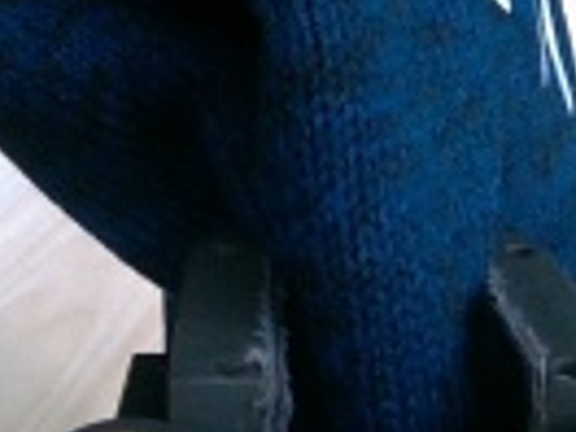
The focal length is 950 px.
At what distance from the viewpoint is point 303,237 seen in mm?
87

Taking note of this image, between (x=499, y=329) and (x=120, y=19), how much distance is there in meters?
0.050

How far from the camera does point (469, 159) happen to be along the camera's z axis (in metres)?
0.095

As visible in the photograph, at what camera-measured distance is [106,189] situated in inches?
4.32

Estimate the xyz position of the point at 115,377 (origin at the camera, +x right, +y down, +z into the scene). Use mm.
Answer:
(-68, 64, 372)

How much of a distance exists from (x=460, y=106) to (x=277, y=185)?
0.022 metres

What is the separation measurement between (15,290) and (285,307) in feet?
0.990

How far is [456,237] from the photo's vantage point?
0.091 metres

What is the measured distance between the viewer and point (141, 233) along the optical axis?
114 millimetres

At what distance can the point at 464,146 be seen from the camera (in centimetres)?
9.5

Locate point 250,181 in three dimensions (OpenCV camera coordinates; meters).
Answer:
(-0.004, -0.003, 0.095)

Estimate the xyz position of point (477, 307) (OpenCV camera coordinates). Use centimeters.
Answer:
(1.8, 0.9, 9.1)

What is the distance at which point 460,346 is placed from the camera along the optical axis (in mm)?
90

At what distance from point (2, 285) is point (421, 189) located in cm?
31.1

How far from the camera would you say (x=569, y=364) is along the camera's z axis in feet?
0.255

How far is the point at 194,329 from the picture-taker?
0.083 m
